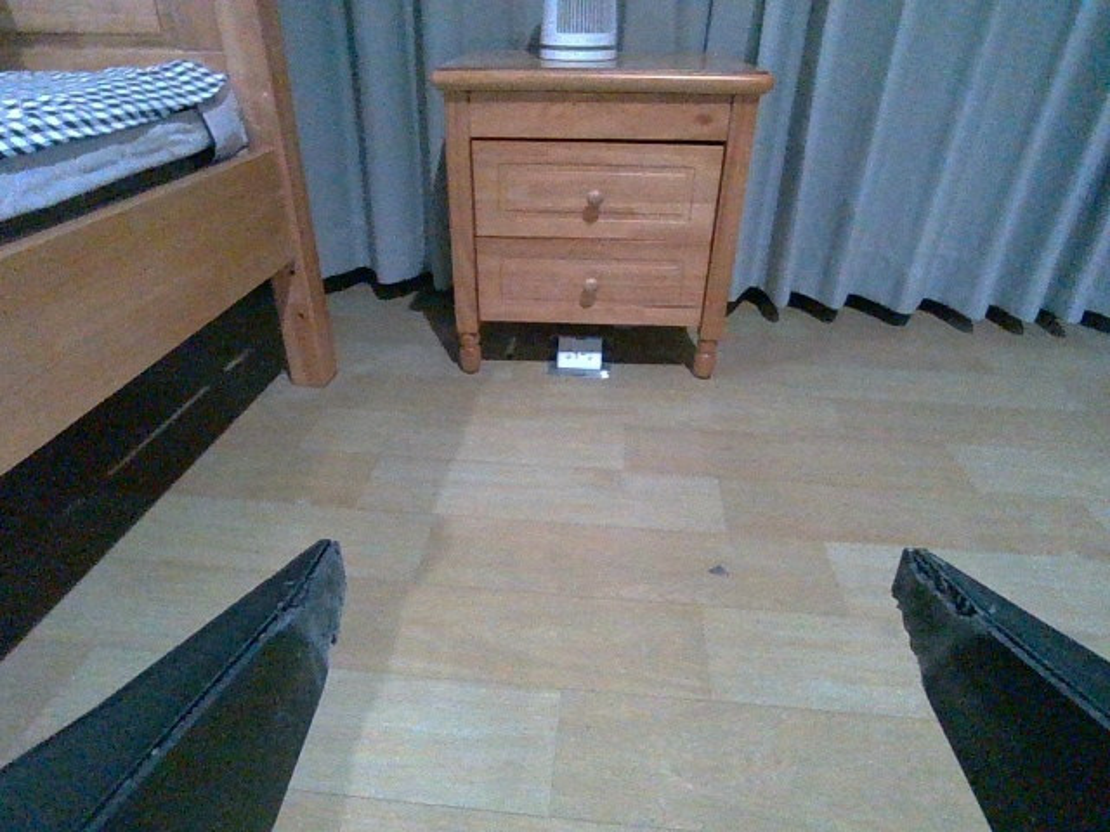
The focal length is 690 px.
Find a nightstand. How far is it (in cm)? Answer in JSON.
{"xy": [595, 177], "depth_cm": 105.9}
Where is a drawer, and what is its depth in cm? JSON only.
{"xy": [538, 189], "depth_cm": 107.4}
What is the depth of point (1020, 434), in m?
1.103
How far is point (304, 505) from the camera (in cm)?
93.5
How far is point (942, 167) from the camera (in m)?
1.232
